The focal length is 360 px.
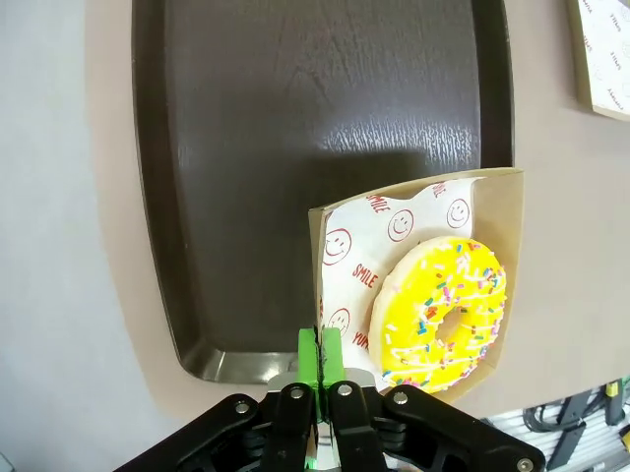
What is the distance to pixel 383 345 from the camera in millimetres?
164

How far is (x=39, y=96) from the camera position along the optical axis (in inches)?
10.11

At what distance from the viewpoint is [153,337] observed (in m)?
0.327

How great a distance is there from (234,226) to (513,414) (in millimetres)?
606

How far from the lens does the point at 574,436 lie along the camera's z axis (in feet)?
1.821

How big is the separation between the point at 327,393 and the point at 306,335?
0.112 feet

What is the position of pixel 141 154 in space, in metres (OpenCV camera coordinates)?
(-0.135, -0.067, 0.250)

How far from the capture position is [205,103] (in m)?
0.256

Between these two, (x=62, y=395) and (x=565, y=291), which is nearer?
(x=565, y=291)

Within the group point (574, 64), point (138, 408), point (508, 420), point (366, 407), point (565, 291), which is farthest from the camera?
point (138, 408)

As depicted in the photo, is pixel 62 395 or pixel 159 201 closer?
pixel 159 201

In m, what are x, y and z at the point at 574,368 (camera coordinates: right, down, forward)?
(0.314, 0.154, 0.329)

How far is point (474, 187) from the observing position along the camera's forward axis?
177 mm

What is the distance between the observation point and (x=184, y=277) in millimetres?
298

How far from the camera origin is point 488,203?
178mm

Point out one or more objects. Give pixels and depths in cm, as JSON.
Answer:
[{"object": "cardboard box", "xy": [354, 237], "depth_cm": 14.5}, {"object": "yellow donut", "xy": [440, 313], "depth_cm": 16.8}]

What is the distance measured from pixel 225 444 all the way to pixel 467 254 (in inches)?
5.46

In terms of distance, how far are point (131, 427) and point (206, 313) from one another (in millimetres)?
1544
